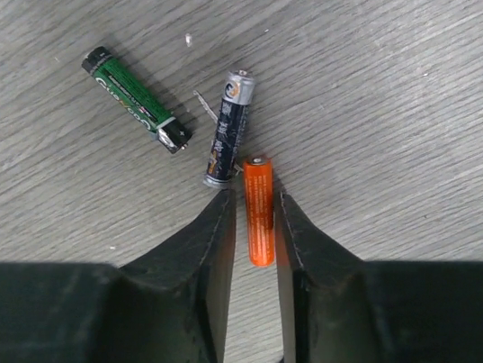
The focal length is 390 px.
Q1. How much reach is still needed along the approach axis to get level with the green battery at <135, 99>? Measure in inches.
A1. 0.6 inches

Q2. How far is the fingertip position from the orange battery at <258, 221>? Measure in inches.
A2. 0.3 inches

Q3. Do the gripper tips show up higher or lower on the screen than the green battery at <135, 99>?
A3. lower

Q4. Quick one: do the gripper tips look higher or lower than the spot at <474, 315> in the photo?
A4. higher

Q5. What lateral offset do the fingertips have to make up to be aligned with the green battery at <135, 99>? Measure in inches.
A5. left by 1.6 inches

